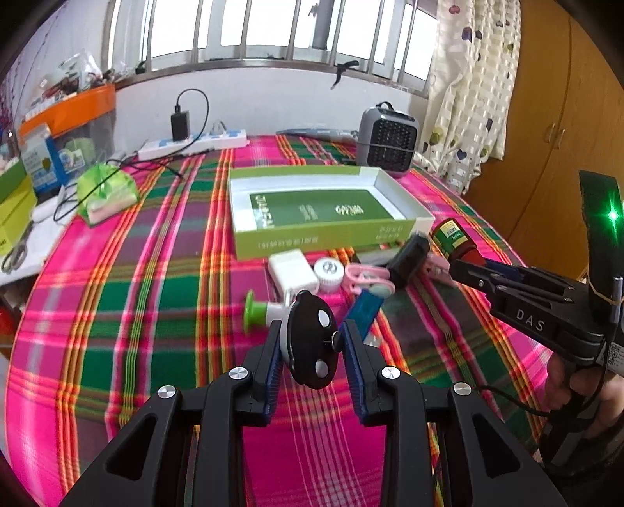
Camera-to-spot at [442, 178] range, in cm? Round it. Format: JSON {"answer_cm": 94}
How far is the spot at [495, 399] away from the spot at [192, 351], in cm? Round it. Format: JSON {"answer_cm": 26}
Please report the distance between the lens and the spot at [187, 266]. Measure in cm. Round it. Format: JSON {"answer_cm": 21}
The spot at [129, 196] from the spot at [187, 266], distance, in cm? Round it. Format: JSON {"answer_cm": 18}
